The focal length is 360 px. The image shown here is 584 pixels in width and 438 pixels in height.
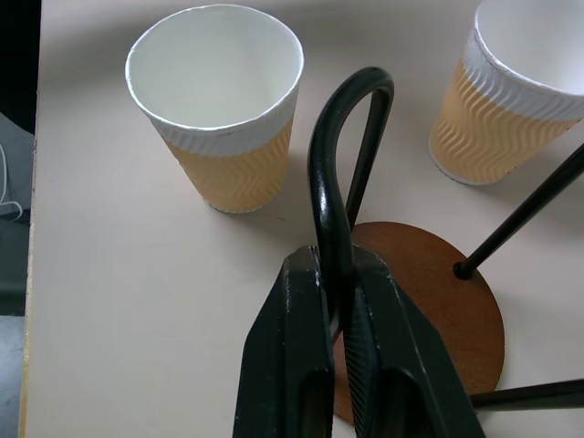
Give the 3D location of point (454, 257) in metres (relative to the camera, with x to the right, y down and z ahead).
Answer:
(0.093, 0.021, 0.198)

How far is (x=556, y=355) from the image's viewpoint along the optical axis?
183mm

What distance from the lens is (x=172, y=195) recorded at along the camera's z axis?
219mm

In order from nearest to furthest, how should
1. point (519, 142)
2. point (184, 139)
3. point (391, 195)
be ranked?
1. point (184, 139)
2. point (519, 142)
3. point (391, 195)

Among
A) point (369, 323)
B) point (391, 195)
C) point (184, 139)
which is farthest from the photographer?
point (391, 195)

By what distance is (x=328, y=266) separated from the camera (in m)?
0.076

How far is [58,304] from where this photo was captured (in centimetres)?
18.8

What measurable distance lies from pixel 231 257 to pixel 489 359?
142 mm

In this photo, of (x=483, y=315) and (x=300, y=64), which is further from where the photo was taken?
(x=483, y=315)

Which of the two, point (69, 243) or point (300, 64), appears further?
point (69, 243)

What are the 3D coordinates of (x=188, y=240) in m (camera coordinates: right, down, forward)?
(-0.056, 0.012, 0.208)

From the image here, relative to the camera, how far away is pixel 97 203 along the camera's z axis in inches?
8.42

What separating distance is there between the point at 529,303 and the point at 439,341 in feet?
0.553

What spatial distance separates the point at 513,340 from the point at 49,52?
1.161 ft

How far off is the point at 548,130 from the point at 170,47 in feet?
0.603

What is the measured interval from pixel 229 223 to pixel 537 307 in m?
0.176

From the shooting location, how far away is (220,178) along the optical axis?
0.176 meters

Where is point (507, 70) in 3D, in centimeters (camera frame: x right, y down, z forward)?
(9.5, -6.4, 15.3)

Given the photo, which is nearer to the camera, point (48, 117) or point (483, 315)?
point (483, 315)

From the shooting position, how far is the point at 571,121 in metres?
0.166

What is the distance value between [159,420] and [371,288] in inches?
5.77

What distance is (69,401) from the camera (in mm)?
169

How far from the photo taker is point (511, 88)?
15.7 centimetres
